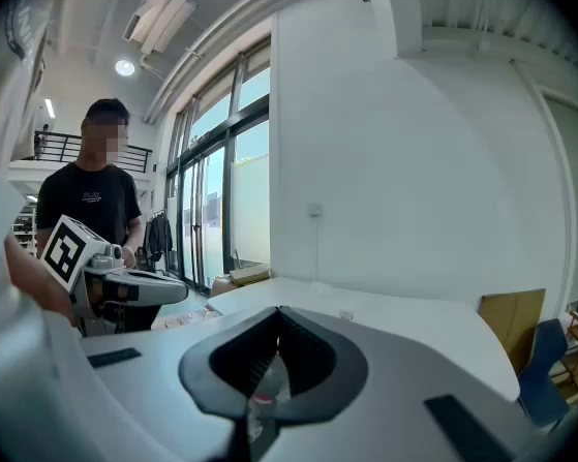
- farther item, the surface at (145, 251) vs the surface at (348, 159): the surface at (145, 251)
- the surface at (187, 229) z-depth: 2658 mm
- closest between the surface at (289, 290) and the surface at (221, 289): the surface at (289, 290)
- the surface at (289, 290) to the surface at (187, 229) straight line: 2658 mm
